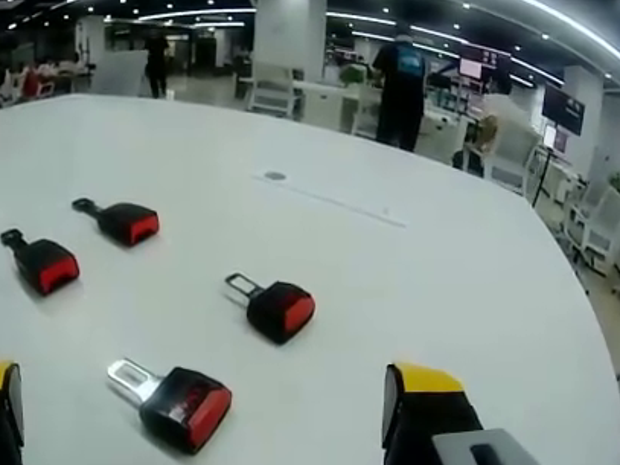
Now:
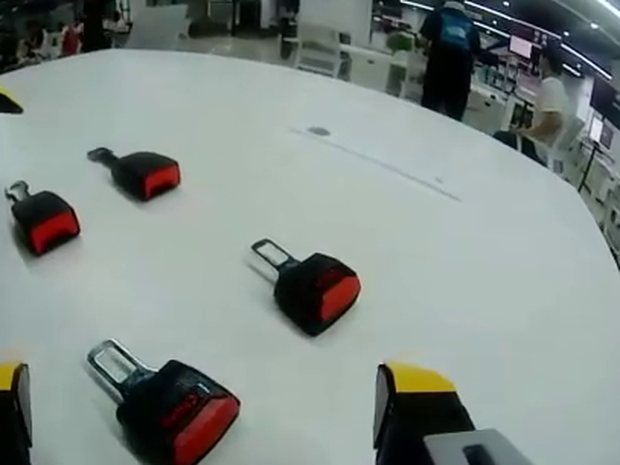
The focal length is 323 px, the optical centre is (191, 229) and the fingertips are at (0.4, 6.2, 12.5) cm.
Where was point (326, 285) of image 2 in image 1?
[287, 305]
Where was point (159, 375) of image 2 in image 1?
[167, 380]
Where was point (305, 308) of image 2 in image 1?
[272, 324]
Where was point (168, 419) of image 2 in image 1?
[179, 409]
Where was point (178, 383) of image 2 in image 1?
[184, 382]
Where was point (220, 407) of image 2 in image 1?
[218, 397]
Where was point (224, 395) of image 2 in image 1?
[220, 387]
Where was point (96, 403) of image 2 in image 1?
[119, 409]
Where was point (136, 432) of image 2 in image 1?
[156, 422]
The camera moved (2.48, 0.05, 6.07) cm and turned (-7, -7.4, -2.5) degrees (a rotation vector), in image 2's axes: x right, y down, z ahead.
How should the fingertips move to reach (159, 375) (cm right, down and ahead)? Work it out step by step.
Same point in image 1: (167, 380)
Lens distortion: significant, but it mostly cancels in the depth
Without the rotation = (167, 380) rotated by (7, 7.4, 2.5) degrees = (204, 334)
Shift in x = 204 − 159 = 45 px
Pixels from centre = 204 − 191 = 13 px
Depth = (focal length × move right − pixels from centre × move ahead) ÷ shift = (323 × 2.48 − 13 × 6.07) ÷ 45 = (801.04 − 78.91) ÷ 45 = 722.13 ÷ 45 = 16.0 cm
Right of the camera ≈ -1.7 cm
Down from the camera ≈ 7.9 cm
Offset = (right, down, depth) − fingertips = (-1.7, 7.9, 16.0) − (0.4, 6.2, 12.5) = (-2.1, 1.7, 3.5) cm
If I closed now, would that point be between the fingertips? no
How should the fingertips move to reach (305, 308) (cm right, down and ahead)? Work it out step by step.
Same point in image 1: (272, 324)
Lens distortion: small
Without the rotation = (272, 324) rotated by (7, 7.4, 2.5) degrees = (312, 290)
Shift in y = 290 − 308 = -18 px
Pixels from centre = 290 − 229 = 61 px
Depth = (focal length × move down − pixels from centre × move ahead) ÷ shift = (323 × 0.05 − 61 × 6.07) ÷ (-18) = (16.15 − 370.27) ÷ (-18) = -354.12 ÷ (-18) = 19.7 cm
Right of the camera ≈ 7.5 cm
Down from the camera ≈ 5.2 cm
Offset = (right, down, depth) − fingertips = (7.5, 5.2, 19.7) − (0.4, 6.2, 12.5) = (7.1, -1.0, 7.2) cm
If I closed now, would that point be between the fingertips? no
